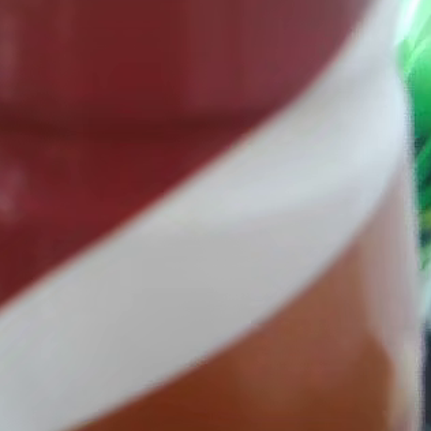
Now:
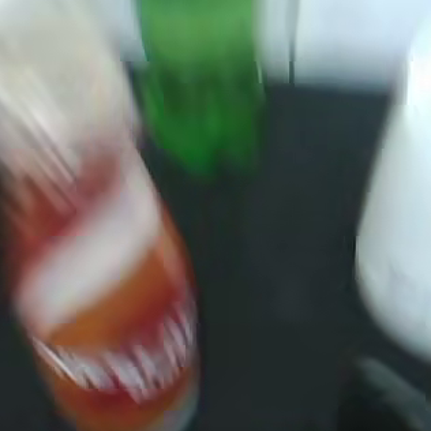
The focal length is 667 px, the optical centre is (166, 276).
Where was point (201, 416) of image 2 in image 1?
out of view
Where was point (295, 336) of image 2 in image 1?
out of view
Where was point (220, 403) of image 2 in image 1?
out of view
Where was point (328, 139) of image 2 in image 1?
out of view
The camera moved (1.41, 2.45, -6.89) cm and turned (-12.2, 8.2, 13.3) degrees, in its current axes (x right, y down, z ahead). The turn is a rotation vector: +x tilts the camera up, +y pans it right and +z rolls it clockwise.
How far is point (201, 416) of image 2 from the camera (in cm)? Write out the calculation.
In image 1: out of view, so can't triangulate
Depth by eye ≈ 28.5 cm
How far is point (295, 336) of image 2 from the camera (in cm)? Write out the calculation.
In image 1: out of view, so can't triangulate
Depth by eye ≈ 29.9 cm
